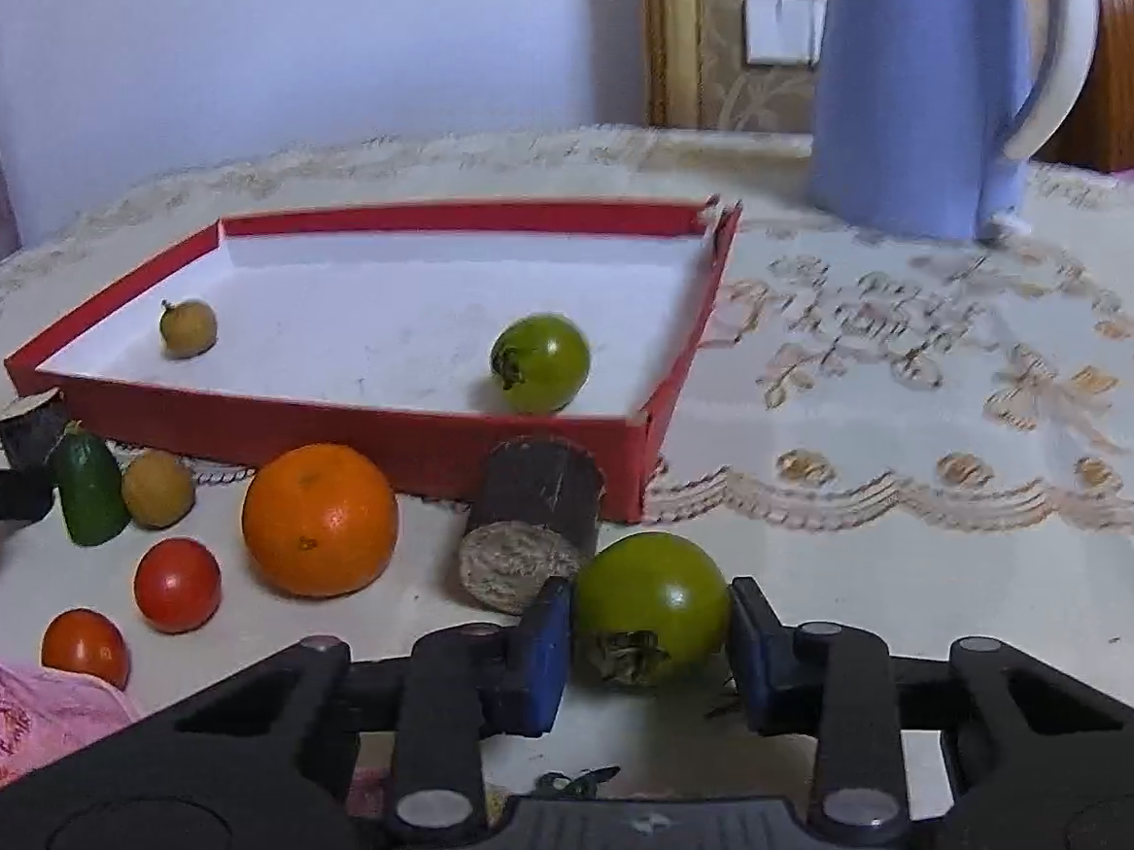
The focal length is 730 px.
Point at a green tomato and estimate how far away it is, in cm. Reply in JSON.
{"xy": [540, 358], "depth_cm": 23.1}
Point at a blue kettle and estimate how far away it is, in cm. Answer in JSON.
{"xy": [929, 113], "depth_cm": 36.5}
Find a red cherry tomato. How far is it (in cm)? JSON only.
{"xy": [179, 573], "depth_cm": 15.8}
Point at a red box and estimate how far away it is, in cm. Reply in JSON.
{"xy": [416, 284], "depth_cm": 34.7}
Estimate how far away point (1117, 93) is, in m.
0.775
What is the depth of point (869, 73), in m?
0.374
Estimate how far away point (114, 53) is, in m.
0.832
